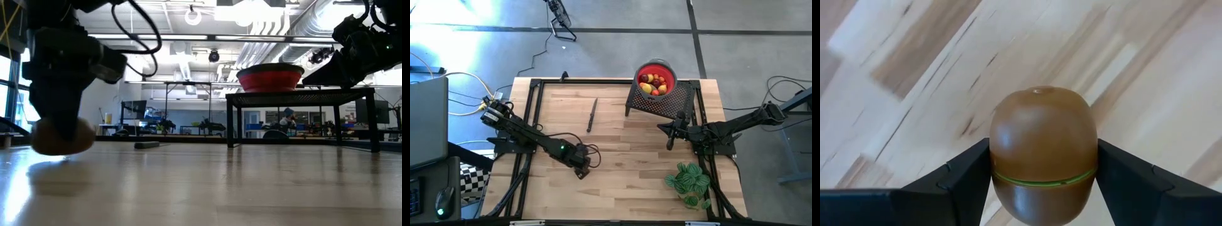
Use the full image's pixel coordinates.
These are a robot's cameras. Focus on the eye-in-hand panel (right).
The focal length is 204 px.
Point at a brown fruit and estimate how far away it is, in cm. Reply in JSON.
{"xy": [1042, 154], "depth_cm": 7.8}
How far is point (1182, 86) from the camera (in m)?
0.136
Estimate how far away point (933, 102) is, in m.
0.114
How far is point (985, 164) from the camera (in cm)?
8.9
